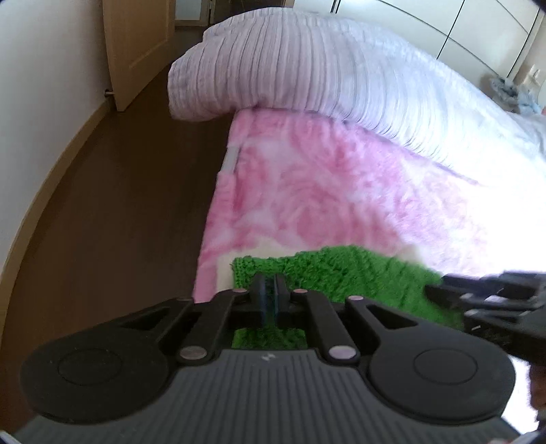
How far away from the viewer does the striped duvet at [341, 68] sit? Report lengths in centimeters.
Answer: 31.8
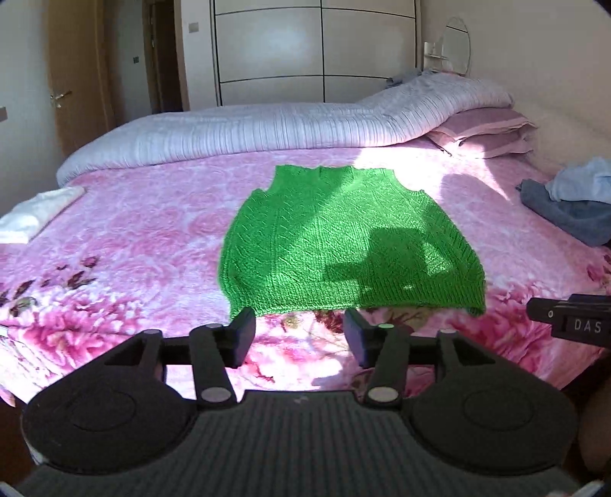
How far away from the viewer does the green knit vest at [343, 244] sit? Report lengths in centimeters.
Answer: 43.4
